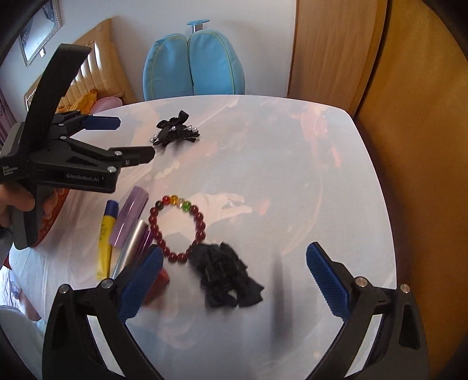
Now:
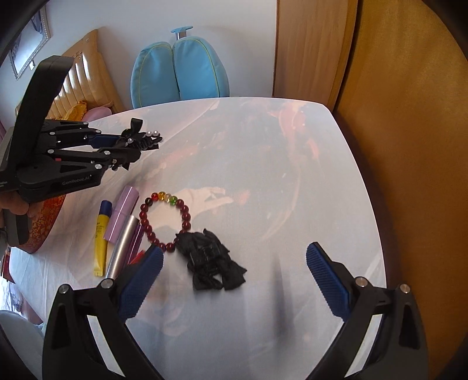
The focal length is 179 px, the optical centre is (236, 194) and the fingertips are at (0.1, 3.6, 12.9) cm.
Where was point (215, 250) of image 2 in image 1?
[231, 265]
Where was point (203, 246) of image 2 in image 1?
[219, 260]
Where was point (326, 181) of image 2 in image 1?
[348, 194]
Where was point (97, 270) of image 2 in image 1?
[101, 274]
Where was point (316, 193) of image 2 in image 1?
[338, 206]
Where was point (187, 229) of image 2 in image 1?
[202, 240]
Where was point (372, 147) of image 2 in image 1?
[393, 158]
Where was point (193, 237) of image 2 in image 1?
[209, 249]
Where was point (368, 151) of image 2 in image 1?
[389, 163]
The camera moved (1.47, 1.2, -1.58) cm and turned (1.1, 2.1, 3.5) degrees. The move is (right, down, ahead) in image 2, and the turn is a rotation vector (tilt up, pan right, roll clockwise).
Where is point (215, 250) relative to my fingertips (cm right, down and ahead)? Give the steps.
Same point in image 1: (231, 265)
Lens distortion: too large to triangulate
Estimated depth ≈ 15.2 cm
Right of the camera = (x − centre x) × depth ÷ focal length = (215 − 236) × 15.2 ÷ 179 = -1.8 cm
Down from the camera = (y − centre y) × depth ÷ focal length = (250 − 194) × 15.2 ÷ 179 = 4.8 cm
Offset = (right, down, depth) − fingertips = (-1.8, 4.8, 15.2) − (0.1, 3.6, 12.9) = (-1.9, 1.2, 2.3) cm
Between the fingers? no
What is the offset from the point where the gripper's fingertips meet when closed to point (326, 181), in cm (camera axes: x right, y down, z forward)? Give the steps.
Same point in image 1: (348, 194)
Lens distortion: too large to triangulate
Estimated depth ≈ 21.2 cm
Right of the camera ≈ 11.8 cm
Down from the camera ≈ -1.7 cm
Offset = (right, down, depth) − fingertips = (11.8, -1.7, 21.2) − (0.1, 3.6, 12.9) = (11.7, -5.3, 8.3) cm
Between the fingers? no
